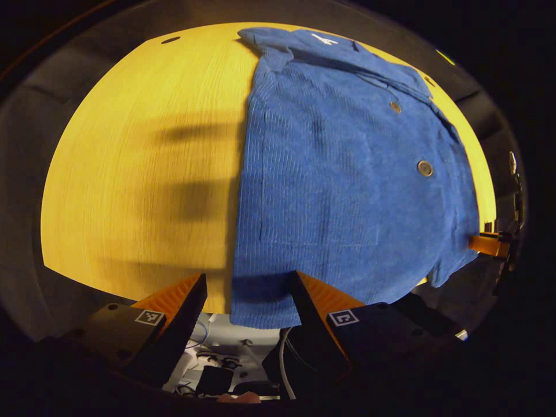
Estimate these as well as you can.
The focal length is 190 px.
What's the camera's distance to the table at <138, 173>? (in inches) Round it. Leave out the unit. 5
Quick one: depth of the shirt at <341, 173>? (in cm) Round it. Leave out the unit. 17
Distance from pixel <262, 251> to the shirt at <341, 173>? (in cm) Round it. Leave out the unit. 11
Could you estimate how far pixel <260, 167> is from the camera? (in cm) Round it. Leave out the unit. 16
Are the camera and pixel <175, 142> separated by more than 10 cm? Yes.
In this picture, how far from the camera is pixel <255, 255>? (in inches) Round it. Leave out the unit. 6
